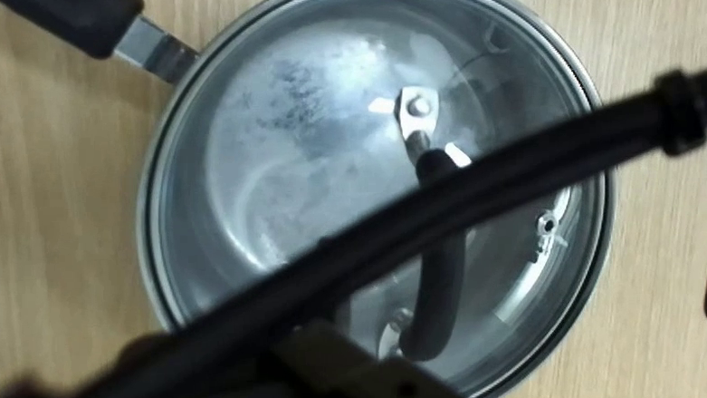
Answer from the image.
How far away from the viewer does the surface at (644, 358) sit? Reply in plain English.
The surface at (644, 358) sits 40.1 centimetres from the camera.
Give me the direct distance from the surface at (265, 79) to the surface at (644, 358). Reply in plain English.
The vector from the surface at (265, 79) to the surface at (644, 358) has a length of 28.4 centimetres.
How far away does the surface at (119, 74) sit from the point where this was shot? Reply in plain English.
The depth of the surface at (119, 74) is 30.0 centimetres.
